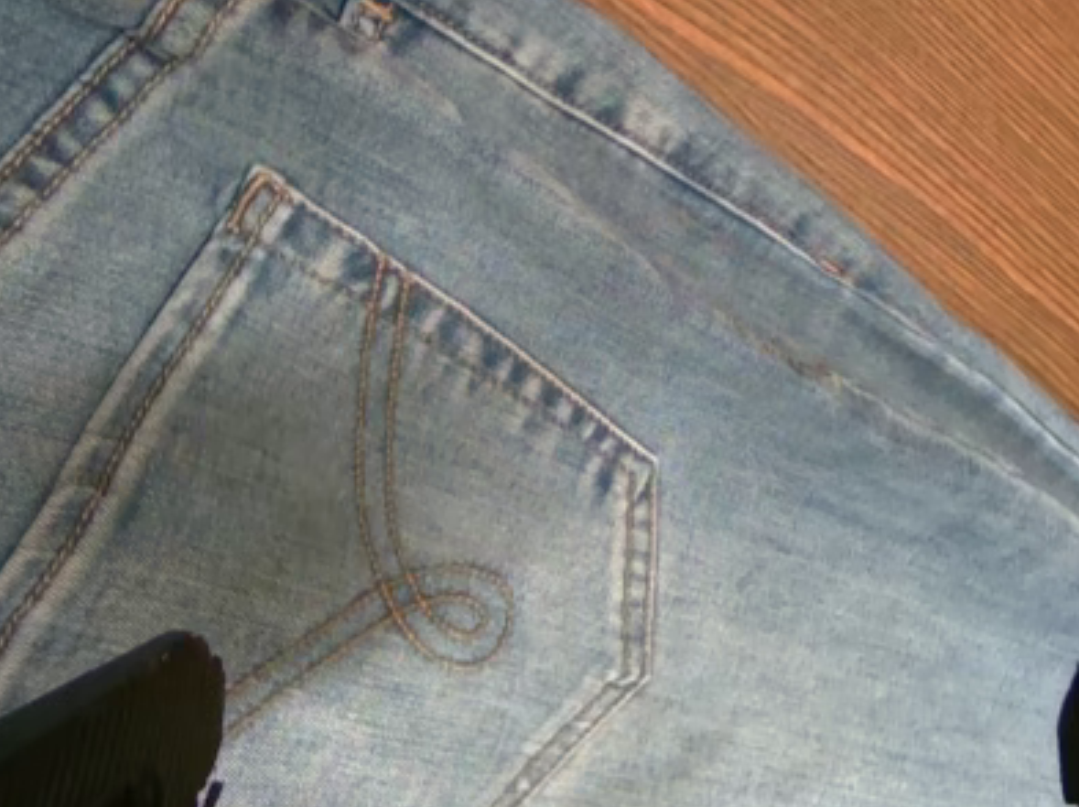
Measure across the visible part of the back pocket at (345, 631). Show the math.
Physical size ≈ 14.5 cm
Opposite edges: (74, 451), (552, 768)
Size in pixels = sqrt((552 - 74)^2 + (768 - 451)^2) = 574 px
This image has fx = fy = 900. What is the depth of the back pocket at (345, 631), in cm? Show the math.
Distance from the camera = focal length * physical size / size in pixels = 900 * 14.5 / 574 = 22.7 cm
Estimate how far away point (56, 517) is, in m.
0.198
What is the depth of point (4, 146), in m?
0.191
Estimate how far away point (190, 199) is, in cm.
20.5
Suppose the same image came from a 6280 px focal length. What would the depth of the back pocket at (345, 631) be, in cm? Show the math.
Distance from the camera = focal length * physical size / size in pixels = 6280 * 14.5 / 574 = 158.6 cm
